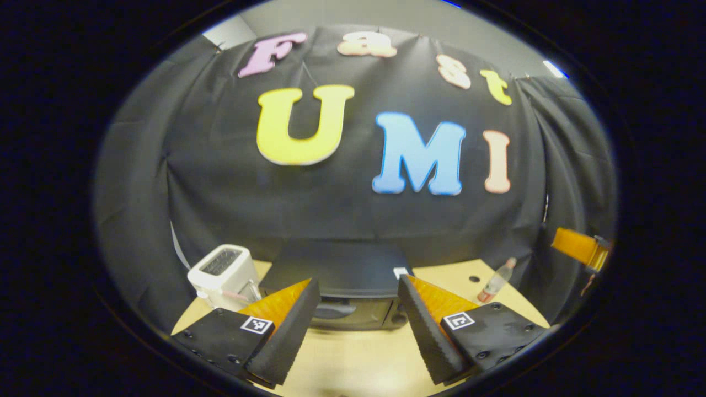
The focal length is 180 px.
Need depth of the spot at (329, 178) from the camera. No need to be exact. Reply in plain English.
About 0.57 m from the camera.
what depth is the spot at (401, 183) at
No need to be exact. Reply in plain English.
About 0.58 m from the camera.
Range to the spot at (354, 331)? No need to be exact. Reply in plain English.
0.32 m, roughly.
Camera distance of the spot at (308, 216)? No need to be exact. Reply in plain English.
The camera is 0.60 m from the spot at (308, 216).
